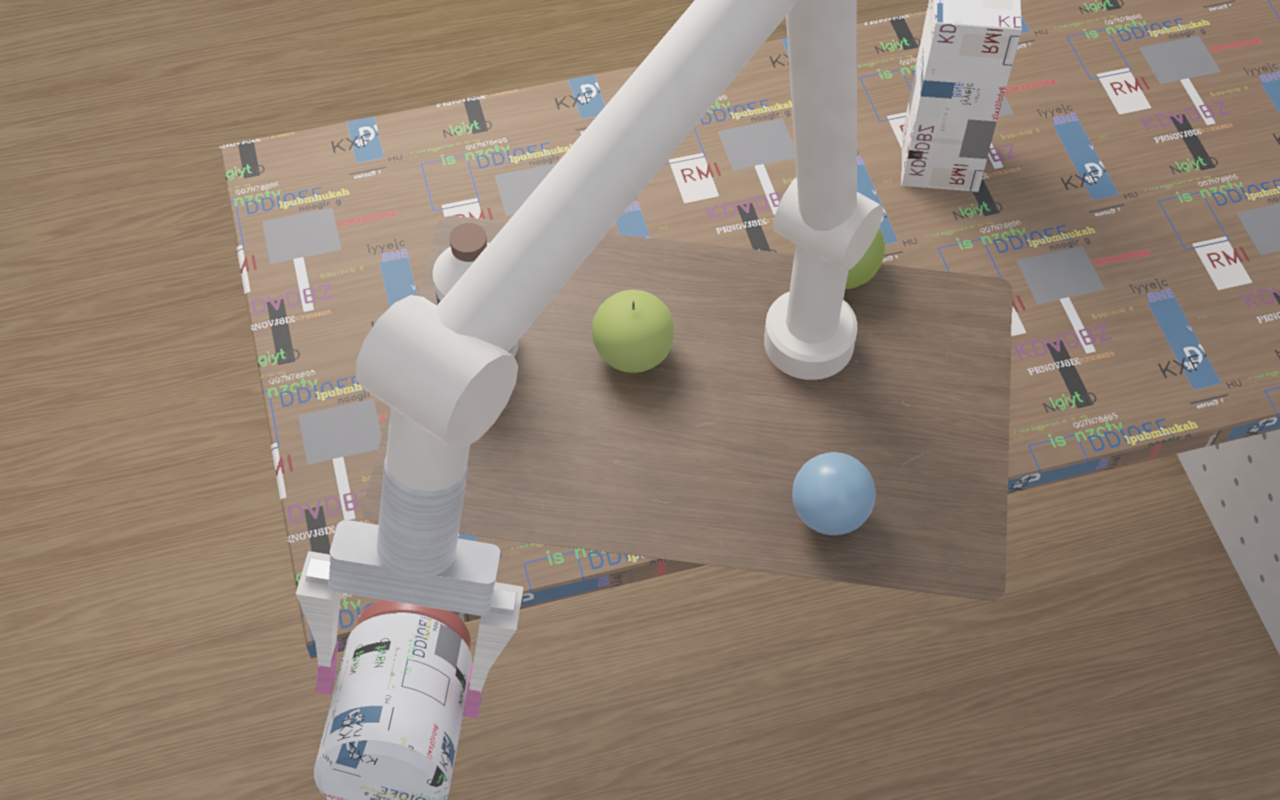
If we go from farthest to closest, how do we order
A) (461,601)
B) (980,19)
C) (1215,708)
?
(1215,708), (980,19), (461,601)

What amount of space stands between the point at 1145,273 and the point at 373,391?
86.7cm

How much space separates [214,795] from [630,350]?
1.007m

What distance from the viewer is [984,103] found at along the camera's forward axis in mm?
1482

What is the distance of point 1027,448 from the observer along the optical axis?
1428mm

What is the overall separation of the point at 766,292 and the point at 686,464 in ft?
0.639

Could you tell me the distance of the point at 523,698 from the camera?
85.37 inches

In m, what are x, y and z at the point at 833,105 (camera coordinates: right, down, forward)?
(0.132, -0.201, 1.150)

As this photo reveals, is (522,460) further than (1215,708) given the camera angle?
No

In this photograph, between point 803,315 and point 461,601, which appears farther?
point 803,315

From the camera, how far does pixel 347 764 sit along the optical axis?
1.056 meters

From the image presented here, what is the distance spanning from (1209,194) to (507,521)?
2.405ft

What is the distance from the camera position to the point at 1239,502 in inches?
87.60

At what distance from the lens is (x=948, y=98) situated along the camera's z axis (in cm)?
148.1

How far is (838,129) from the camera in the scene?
1.178 meters

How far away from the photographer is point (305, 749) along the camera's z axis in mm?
2129

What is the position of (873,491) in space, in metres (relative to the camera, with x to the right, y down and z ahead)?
(0.187, 0.073, 1.350)
